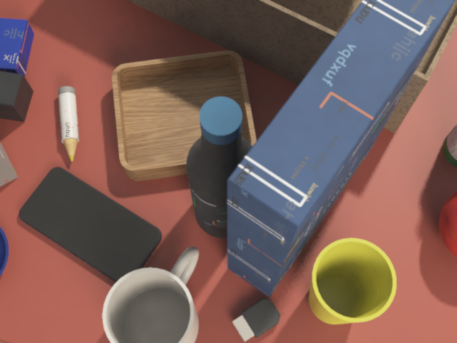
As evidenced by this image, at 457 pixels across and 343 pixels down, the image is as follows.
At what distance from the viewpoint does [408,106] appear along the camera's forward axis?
62.3 centimetres

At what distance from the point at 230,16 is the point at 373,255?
28.8cm

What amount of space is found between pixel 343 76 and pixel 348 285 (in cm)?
28.5

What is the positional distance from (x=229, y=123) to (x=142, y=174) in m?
0.23

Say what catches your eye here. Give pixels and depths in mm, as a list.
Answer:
- phone [90,224]: 639 mm
- tray [172,108]: 690 mm

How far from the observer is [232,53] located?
681mm

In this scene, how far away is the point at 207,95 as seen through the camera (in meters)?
0.69

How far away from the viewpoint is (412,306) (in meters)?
0.62

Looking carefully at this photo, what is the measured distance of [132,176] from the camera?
654 mm

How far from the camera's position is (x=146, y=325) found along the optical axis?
1.996ft

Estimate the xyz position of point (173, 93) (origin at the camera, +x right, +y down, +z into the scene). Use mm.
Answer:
(-61, -86, 696)

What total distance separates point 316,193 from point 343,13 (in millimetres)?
418

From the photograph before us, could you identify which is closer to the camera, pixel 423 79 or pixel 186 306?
pixel 423 79

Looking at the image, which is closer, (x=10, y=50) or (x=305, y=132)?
(x=305, y=132)

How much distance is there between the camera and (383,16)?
416 millimetres

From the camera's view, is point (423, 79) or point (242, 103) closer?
point (423, 79)

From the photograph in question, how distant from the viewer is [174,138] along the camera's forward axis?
0.68m

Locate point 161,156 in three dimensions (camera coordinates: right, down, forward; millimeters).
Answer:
(-72, -16, 670)
